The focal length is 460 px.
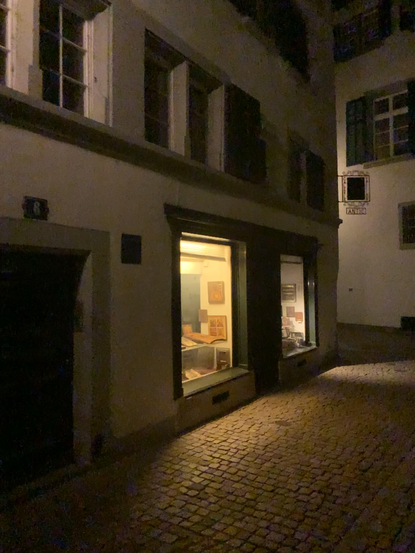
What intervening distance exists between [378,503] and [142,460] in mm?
1979

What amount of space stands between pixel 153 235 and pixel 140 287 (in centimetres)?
56

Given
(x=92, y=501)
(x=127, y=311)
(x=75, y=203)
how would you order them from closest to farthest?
1. (x=92, y=501)
2. (x=75, y=203)
3. (x=127, y=311)

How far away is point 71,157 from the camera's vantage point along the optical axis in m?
3.87

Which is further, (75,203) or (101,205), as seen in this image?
(101,205)

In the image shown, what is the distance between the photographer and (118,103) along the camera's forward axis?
173 inches

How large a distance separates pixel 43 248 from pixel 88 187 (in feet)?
2.31

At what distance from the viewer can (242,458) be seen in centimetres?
423

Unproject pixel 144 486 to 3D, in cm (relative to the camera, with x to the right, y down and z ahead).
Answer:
(-49, 171, 367)

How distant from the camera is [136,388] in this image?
455 centimetres

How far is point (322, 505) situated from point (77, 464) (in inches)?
79.5

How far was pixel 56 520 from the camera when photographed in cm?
313

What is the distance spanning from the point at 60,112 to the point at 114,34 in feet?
3.86

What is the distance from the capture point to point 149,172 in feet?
15.5

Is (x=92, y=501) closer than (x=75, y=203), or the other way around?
(x=92, y=501)

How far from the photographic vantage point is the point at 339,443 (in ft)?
15.3

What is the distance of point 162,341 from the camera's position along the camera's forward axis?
483 centimetres

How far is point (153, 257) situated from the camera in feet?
15.7

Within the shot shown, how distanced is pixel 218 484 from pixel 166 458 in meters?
0.66

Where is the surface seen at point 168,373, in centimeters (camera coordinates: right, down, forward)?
(-40, 108, 484)

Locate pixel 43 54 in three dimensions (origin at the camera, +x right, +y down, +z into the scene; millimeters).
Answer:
(-1293, -1715, 3672)

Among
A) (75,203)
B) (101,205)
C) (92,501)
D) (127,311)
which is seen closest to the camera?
(92,501)

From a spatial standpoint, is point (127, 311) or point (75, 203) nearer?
point (75, 203)
